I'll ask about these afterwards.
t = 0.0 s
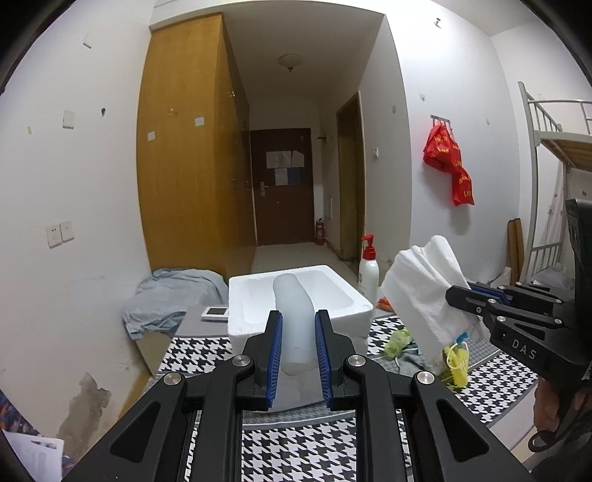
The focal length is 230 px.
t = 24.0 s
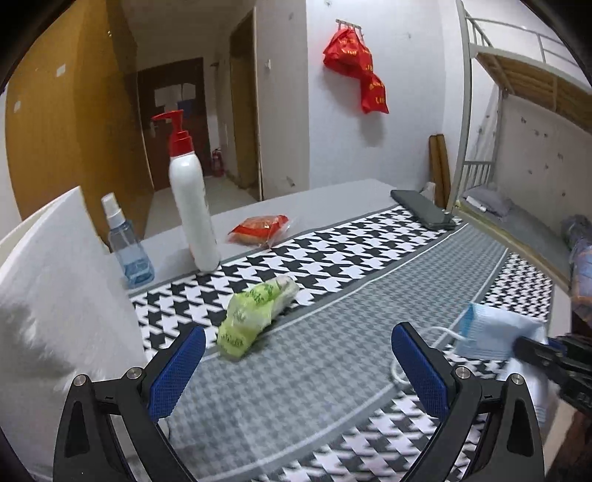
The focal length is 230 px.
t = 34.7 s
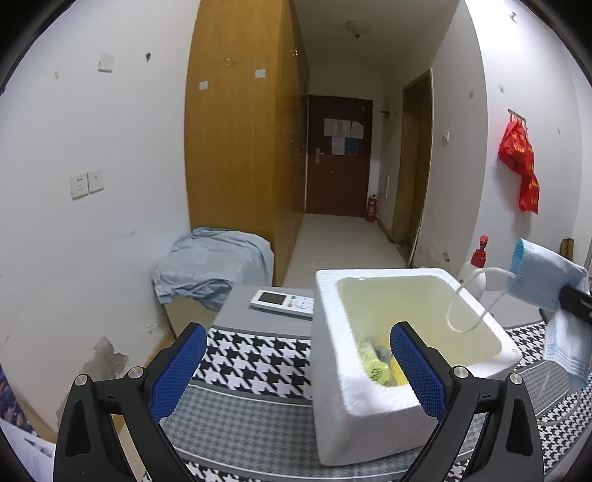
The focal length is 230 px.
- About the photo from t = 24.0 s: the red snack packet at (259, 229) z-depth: 12.3 inches.
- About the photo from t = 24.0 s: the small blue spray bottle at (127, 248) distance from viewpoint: 9.0 inches.
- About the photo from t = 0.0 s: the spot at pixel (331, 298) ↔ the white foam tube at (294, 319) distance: 9.6 inches.
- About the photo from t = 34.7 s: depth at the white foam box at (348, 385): 4.8 inches.
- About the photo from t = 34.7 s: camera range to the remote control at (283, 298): 17.6 inches.
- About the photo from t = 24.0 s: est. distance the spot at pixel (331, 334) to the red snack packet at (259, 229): 7.0 inches.
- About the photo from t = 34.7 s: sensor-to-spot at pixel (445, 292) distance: 9.2 inches.
